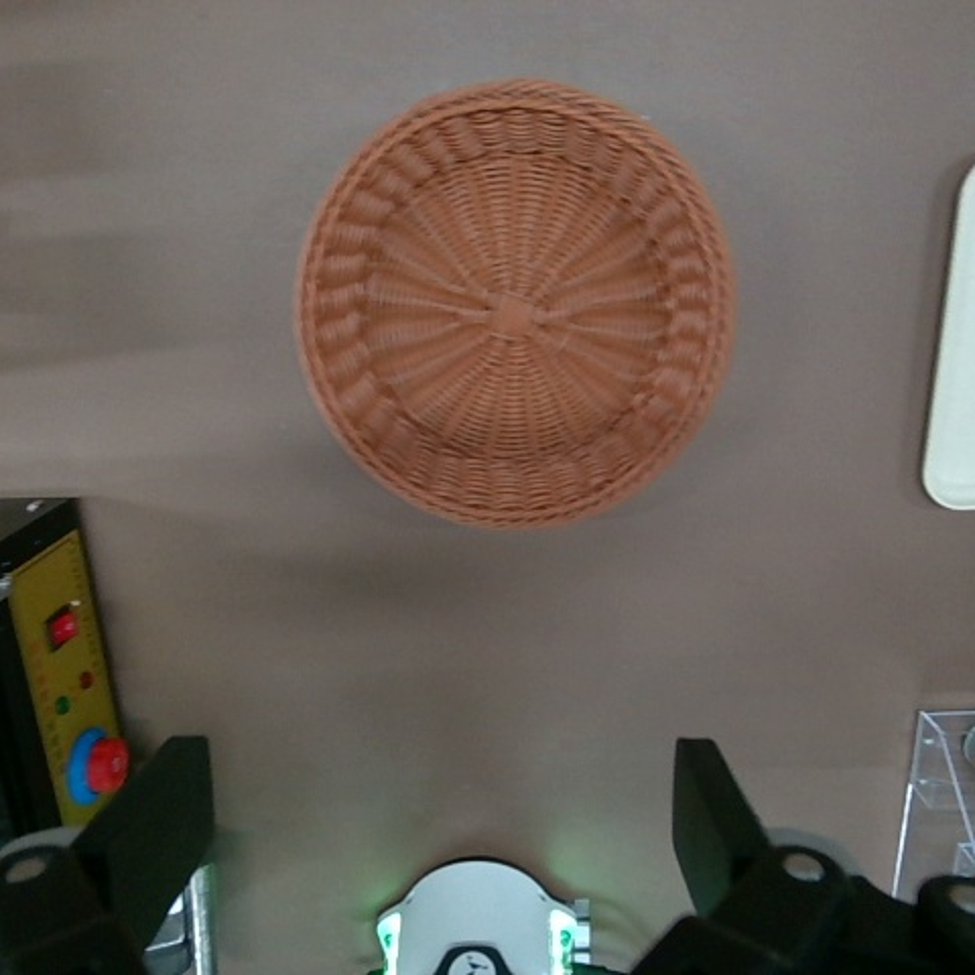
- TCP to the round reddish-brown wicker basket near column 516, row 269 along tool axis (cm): 42.5
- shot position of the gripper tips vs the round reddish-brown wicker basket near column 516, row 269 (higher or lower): lower
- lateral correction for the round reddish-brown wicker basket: right
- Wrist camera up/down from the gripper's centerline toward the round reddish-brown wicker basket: up
